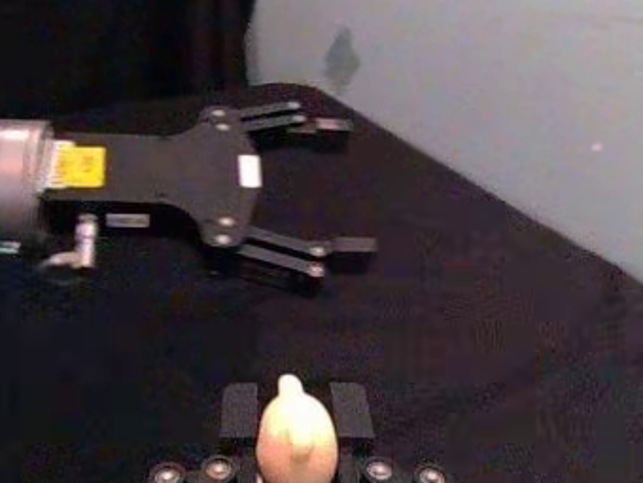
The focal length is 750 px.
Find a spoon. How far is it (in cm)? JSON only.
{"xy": [295, 436], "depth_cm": 13.8}
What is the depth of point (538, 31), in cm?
54.6
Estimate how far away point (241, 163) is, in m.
0.347
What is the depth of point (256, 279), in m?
0.329
